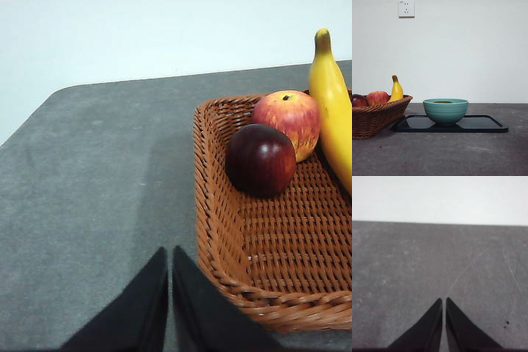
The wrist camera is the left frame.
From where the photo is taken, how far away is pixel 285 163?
0.29m

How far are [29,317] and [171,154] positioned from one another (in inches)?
9.65

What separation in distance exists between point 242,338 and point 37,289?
9.27 inches

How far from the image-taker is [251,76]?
655 millimetres

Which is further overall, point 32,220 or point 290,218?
point 32,220

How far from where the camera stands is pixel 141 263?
10.83 inches

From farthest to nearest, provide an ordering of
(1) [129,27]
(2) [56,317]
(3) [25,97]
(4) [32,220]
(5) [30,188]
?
(3) [25,97], (1) [129,27], (5) [30,188], (4) [32,220], (2) [56,317]

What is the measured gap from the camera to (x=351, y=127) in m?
0.32

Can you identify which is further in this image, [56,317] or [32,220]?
[32,220]

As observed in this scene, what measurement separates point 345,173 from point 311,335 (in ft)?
0.49

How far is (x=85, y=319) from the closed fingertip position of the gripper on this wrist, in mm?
149

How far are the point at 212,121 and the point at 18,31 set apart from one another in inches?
19.26

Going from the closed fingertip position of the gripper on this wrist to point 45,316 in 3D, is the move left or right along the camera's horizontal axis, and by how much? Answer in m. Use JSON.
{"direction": "left", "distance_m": 0.093}

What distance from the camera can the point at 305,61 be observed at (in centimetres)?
68.7

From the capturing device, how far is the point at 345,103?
1.112 ft

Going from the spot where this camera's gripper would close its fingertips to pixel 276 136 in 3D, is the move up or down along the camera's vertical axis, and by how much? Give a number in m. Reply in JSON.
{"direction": "up", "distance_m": 0.065}

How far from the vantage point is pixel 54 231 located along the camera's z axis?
317 mm

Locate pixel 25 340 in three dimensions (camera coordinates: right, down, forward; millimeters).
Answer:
(-103, 112, 227)

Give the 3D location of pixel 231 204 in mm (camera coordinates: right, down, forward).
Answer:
(49, 25, 293)

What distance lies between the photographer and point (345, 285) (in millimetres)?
230

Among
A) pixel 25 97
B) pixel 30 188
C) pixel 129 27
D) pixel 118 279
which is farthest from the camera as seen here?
pixel 25 97

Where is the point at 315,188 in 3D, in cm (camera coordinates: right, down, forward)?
(13.3, 1.2, 32.2)

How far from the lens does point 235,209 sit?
0.30m

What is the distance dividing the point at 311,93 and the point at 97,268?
0.914 ft

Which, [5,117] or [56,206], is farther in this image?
[5,117]

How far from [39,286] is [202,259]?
147 mm

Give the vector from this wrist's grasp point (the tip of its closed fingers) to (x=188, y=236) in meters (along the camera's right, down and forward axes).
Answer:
(0.012, 0.025, 0.173)
